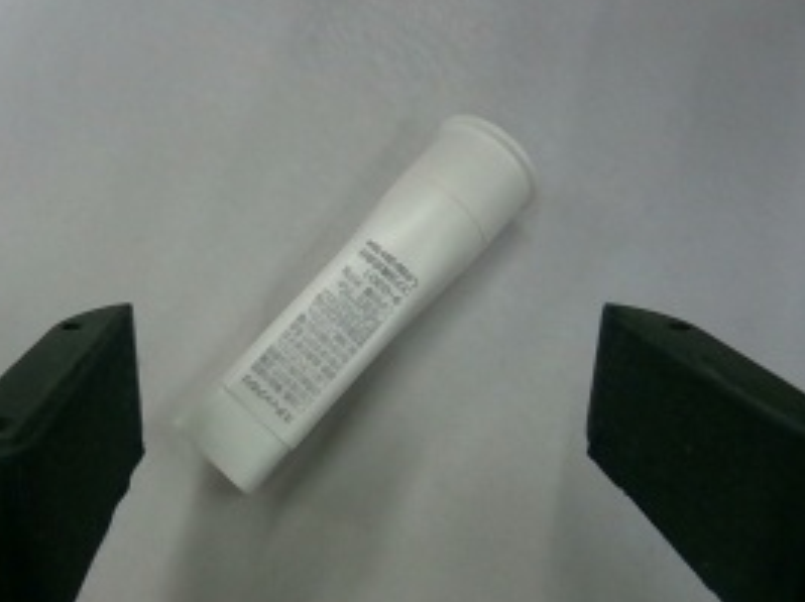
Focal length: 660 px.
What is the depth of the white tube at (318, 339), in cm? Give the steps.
Real span ≈ 9.3 cm
Edges: (206, 458), (510, 138)
Apparent span = √((510 - 206)² + (458 - 138)²) = 441 px
Distance = focal length × real span / apparent span = 660 × 9.3 / 441 = 13.9 cm
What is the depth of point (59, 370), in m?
0.08
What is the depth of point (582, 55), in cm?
18.0
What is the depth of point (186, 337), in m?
0.15
